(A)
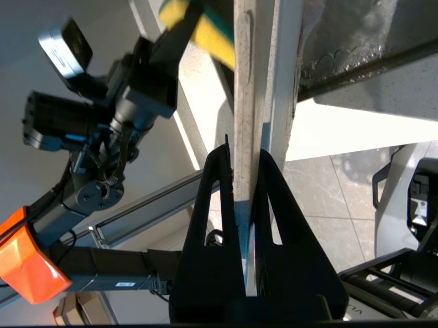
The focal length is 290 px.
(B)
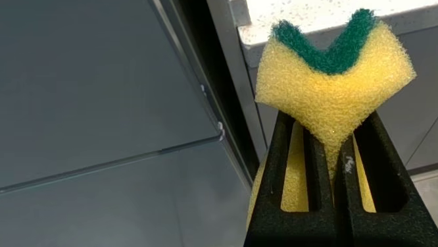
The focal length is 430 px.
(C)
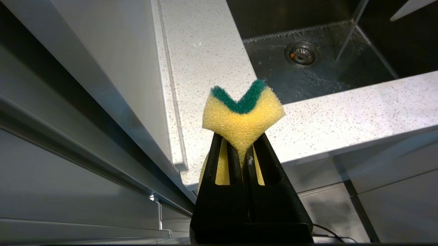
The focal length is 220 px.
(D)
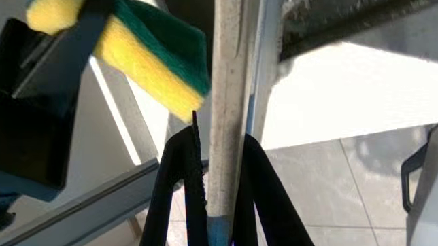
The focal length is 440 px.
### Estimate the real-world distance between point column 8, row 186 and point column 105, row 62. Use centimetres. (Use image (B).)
Estimated: 27.1 centimeters.

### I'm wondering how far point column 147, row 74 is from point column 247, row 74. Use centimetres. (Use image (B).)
Straight line: 12.0 centimeters.

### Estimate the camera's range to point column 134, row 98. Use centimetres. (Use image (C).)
Its depth is about 18.4 centimeters.

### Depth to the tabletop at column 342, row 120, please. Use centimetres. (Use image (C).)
I'd estimate 37.6 centimeters.

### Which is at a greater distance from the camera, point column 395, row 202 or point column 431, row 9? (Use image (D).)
Point column 395, row 202, I'd say.

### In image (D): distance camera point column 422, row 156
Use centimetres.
It's roughly 113.7 centimeters from the lens.

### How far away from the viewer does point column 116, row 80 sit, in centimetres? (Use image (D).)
It's 74.8 centimeters away.

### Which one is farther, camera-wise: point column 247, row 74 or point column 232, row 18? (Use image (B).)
The more distant is point column 247, row 74.

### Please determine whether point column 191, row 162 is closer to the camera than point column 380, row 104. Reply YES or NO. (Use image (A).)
NO

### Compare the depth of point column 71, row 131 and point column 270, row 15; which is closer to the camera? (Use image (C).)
I'd say point column 71, row 131.

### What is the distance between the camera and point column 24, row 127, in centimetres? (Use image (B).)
It's about 44.0 centimeters away.

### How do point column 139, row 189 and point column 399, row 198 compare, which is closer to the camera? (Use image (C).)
Pretty sure it's point column 139, row 189.

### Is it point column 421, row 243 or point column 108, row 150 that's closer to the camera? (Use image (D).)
Should be point column 108, row 150.

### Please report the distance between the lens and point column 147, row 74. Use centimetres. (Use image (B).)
39.2 centimeters or so.

